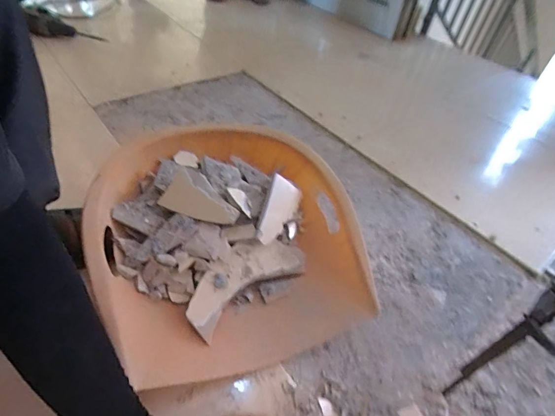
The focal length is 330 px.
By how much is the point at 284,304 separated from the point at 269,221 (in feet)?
0.457

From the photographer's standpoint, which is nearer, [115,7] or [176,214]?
[176,214]

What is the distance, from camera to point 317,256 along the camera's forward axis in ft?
1.971

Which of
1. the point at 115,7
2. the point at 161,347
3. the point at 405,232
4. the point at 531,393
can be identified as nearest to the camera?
the point at 161,347

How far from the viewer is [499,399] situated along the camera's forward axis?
1.577 feet

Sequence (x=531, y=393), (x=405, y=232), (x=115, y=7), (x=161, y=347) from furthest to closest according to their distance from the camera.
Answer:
(x=115, y=7)
(x=405, y=232)
(x=531, y=393)
(x=161, y=347)

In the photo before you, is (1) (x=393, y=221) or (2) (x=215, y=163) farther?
(1) (x=393, y=221)

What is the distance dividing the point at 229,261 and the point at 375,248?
0.960 ft

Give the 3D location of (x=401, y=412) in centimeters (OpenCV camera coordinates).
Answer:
(16.5, 27.1, 44.4)

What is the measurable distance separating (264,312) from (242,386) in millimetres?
114

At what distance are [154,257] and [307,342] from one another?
0.865ft

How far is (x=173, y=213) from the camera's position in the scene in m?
0.536

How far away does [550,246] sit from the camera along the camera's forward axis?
2.291 feet

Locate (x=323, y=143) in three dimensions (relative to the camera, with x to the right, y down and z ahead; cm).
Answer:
(12.3, -17.5, 90.3)

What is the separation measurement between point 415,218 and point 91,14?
181.6 cm

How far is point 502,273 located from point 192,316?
22.58 inches

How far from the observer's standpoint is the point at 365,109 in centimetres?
91.0

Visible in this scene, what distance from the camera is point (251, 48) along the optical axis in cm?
119.1

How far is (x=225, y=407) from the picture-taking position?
435mm

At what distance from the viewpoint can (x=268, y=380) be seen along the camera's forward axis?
0.463 metres

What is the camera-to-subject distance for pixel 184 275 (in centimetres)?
52.2

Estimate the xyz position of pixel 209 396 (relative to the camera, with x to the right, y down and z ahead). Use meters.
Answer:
(-0.090, 0.248, 0.440)

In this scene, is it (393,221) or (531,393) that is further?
(393,221)
